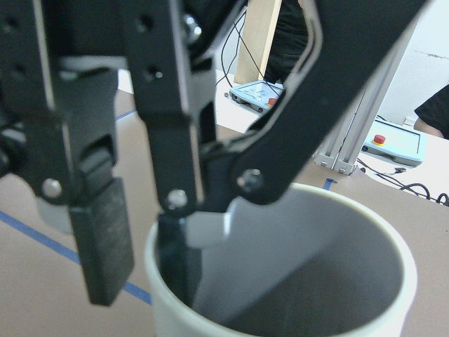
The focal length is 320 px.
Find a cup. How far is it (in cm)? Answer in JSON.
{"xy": [309, 265], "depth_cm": 14.8}
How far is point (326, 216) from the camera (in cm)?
13.8
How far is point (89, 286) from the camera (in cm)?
9.9
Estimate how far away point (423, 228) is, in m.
0.488
